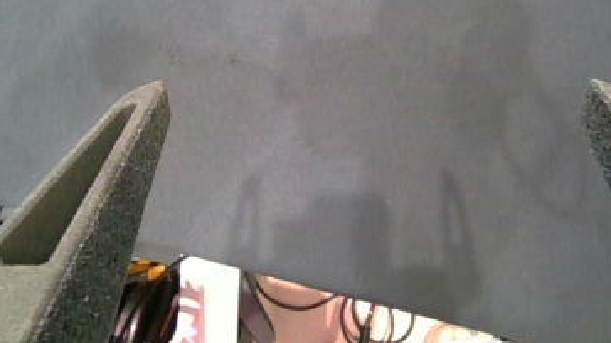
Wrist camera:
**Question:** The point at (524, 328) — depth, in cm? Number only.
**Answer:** 28.2

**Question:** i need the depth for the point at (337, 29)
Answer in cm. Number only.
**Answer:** 28.7

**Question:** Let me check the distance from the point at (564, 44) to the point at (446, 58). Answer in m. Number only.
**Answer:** 0.064

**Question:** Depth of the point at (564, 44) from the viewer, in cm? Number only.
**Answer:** 28.1

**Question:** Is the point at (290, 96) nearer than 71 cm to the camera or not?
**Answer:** Yes

